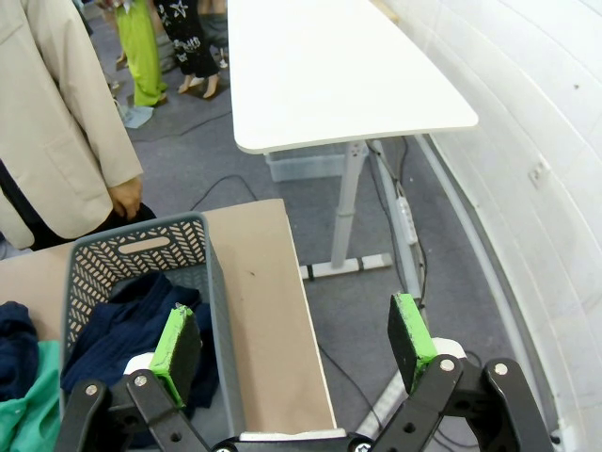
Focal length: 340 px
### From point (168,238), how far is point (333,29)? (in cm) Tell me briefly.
Roughly 93 cm.

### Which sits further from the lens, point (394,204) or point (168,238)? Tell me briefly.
It's point (394,204).

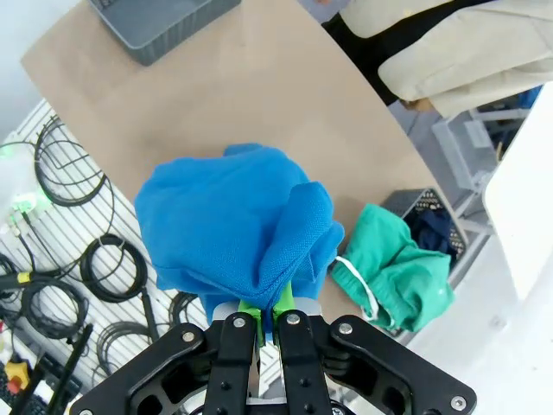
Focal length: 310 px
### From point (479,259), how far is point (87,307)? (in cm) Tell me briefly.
Roughly 230 cm.

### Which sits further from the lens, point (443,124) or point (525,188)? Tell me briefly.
It's point (443,124).

